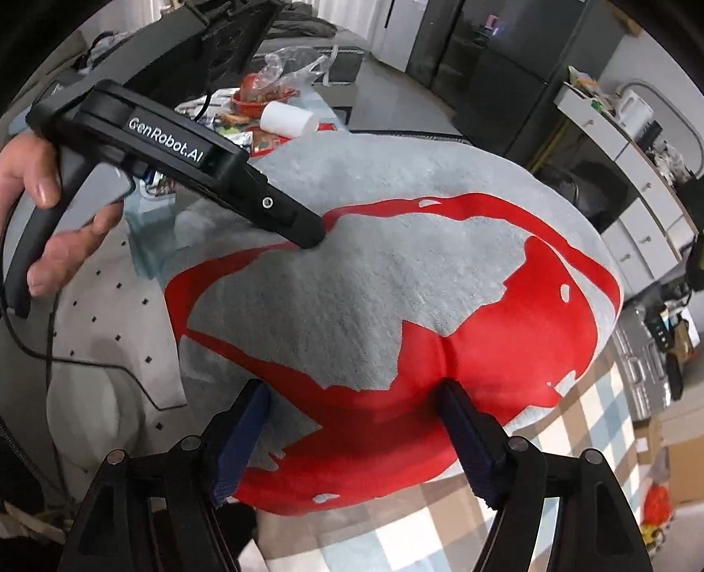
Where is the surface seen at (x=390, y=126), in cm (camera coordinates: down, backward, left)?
(-88.9, -139.3, -21.0)

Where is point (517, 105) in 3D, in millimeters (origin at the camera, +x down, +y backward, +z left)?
(-978, -1092, -866)

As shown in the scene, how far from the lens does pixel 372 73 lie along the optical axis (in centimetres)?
184.6

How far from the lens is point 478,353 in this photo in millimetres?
98

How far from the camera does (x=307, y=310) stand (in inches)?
3.92

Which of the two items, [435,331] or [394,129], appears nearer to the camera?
[435,331]

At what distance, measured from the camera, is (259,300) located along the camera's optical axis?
0.101 metres

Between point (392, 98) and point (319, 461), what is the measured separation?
204.4 cm

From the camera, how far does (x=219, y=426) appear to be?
71 mm

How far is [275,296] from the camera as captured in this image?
0.102 metres

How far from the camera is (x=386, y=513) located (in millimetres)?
207

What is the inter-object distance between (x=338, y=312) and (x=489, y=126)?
5.729ft

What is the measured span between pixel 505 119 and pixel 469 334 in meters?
1.666

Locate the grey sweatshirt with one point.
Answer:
(355, 286)

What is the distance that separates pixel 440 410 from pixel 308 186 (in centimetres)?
11.9

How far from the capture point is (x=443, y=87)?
160.5 cm

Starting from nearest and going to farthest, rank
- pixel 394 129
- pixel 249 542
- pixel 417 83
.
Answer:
pixel 249 542
pixel 394 129
pixel 417 83
